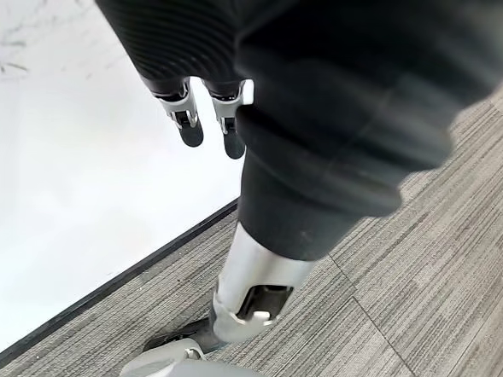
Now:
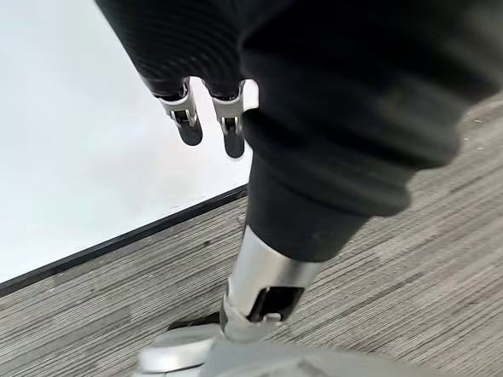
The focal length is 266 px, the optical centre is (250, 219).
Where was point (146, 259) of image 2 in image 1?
[221, 242]
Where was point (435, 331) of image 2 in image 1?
[448, 253]
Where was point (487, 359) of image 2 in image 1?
[488, 267]
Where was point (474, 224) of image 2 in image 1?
[450, 172]
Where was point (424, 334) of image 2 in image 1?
[442, 257]
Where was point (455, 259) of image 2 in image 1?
[446, 199]
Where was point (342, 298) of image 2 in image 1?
[380, 242]
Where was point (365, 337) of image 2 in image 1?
[405, 268]
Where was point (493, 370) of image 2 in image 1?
[494, 274]
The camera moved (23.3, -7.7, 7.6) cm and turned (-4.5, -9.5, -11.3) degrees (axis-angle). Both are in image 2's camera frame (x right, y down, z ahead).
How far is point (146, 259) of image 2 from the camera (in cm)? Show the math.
In image 1: (221, 242)
Lens distortion: small
Without the rotation = (221, 242) rotated by (4.5, 9.5, 11.3) degrees = (263, 219)
Parallax in x = 263 - 146 = 117 px
Pixels from centre = 263 - 250 = 13 px
Depth = (focal length * move right - pixels from centre * move ahead) / parallax = (266 * 23.3 - 13 * 7.6) / 117 = (6197.8 - 98.8) / 117 = 6099 / 117 = 52.1 cm
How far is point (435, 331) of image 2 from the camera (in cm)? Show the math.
In image 1: (448, 253)
Lens distortion: small
Without the rotation = (448, 253) rotated by (4.5, 9.5, 11.3) degrees = (512, 284)
Parallax in x = 512 - 435 = 77 px
Pixels from centre = 512 - 250 = 262 px
Depth = (focal length * move right - pixels from centre * move ahead) / parallax = (266 * 23.3 - 262 * 7.6) / 77 = (6197.8 - 1991.2) / 77 = 4206.6 / 77 = 54.6 cm
